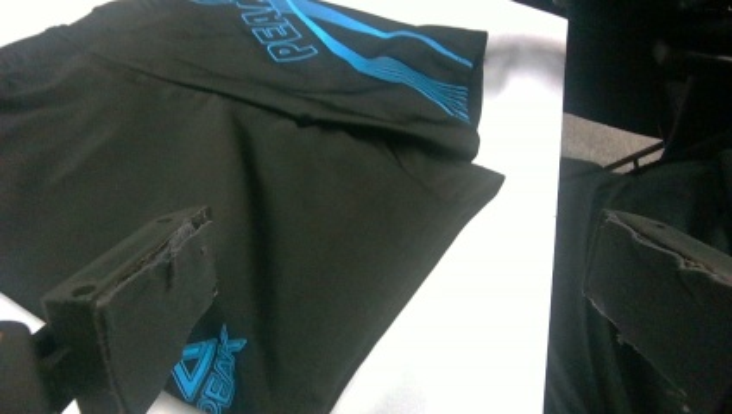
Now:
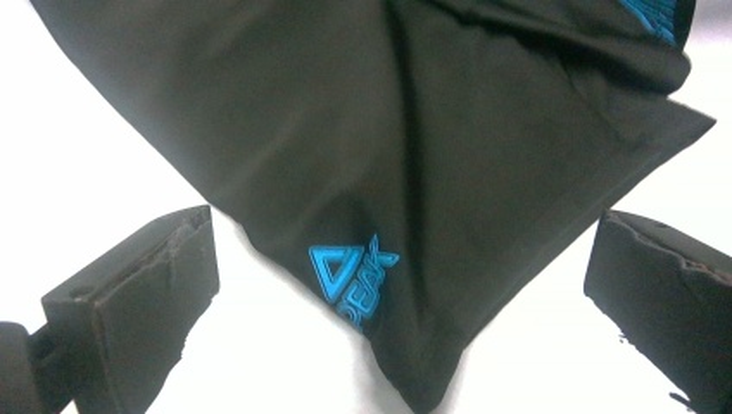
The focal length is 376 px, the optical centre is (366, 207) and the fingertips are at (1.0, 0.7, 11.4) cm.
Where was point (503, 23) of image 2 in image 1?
[333, 121]
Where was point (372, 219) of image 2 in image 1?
[221, 309]
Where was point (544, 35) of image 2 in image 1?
[370, 127]
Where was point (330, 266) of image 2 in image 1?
[187, 365]
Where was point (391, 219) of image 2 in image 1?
[238, 305]
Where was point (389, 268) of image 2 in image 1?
[238, 353]
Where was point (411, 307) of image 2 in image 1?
[262, 386]
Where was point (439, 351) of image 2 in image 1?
out of view
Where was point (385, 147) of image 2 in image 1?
[234, 231]
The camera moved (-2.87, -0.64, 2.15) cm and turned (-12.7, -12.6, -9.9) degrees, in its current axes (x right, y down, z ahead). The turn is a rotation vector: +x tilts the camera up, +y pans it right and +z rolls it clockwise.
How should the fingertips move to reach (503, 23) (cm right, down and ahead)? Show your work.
Same point in image 1: (333, 121)
Lens distortion: small
With the camera's turn undone = (333, 121) rotated by (12.7, 12.6, 9.9) degrees = (441, 28)
Shift in x = 441 - 503 = -62 px
Pixels from centre = 441 - 366 = 75 px
Depth = (focal length × move right - pixels from centre × move ahead) / shift = (376 × (-2.87) - 75 × 2.15) / (-62) = (-1079.12 - 161.25) / (-62) = -1240.37 / (-62) = 20.0 cm
Right of the camera ≈ 7.4 cm
Down from the camera ≈ -9.9 cm
Offset = (right, down, depth) - fingertips = (7.4, -9.9, 20.0) - (1.0, 0.7, 11.4) = (6.4, -10.6, 8.6) cm
Between the fingers? no
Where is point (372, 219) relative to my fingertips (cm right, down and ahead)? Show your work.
Same point in image 1: (221, 309)
Lens distortion: small
With the camera's turn undone = (221, 309) rotated by (12.7, 12.6, 9.9) degrees = (305, 203)
Shift in x = 305 - 372 = -67 px
Pixels from centre = 305 - 366 = -61 px
Depth = (focal length × move right - pixels from centre × move ahead) / shift = (376 × (-2.87) - (-61) × 2.15) / (-67) = (-1079.12 - (-131.15)) / (-67) = -947.97 / (-67) = 14.1 cm
Right of the camera = (x - centre x) × depth / focal length = (372 - 366) × 14.1 / 376 = 0.2 cm
Down from the camera = (y - centre y) × depth / focal length = (219 - 207) × 14.1 / 376 = 0.4 cm
Offset = (right, down, depth) - fingertips = (0.2, 0.4, 14.1) - (1.0, 0.7, 11.4) = (-0.8, -0.3, 2.7) cm
Between the fingers? no
